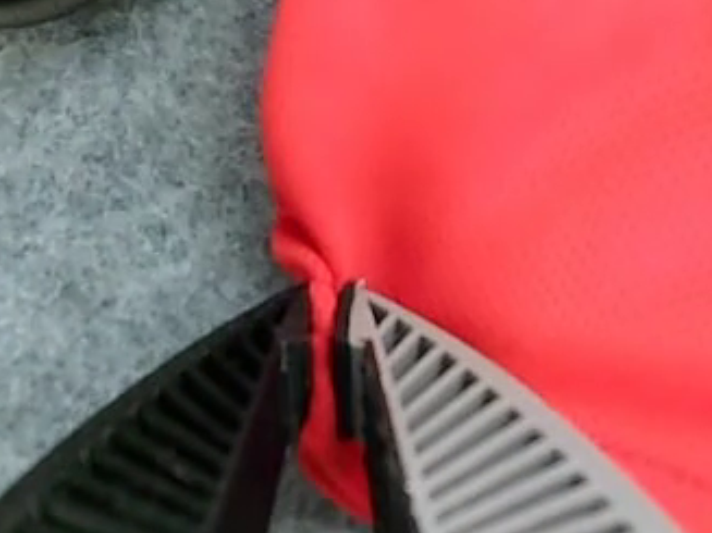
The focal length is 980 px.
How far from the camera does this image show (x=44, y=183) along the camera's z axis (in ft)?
0.432

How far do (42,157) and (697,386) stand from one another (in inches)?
3.48

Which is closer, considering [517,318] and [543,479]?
[543,479]

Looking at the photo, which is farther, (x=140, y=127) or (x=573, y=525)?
(x=140, y=127)

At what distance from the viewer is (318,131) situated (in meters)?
0.126

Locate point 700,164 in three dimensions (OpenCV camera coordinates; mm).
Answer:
(43, -13, 121)

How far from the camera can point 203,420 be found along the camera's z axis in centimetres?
10.4

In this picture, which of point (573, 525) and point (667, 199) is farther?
point (667, 199)

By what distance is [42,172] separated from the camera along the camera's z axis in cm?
13.2

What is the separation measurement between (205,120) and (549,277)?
50 mm

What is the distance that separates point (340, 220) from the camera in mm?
125

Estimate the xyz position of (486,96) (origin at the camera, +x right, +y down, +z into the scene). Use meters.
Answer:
(0.017, -0.022, 0.125)

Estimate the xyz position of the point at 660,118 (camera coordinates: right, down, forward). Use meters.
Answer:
(0.038, -0.019, 0.123)

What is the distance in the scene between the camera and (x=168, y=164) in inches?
5.17

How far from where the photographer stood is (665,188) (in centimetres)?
12.1

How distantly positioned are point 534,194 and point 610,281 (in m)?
0.014

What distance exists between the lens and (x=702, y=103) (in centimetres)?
12.2

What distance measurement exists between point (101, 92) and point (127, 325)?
32mm

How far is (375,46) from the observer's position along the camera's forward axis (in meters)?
0.127

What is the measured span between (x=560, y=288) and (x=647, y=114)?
2.5 cm
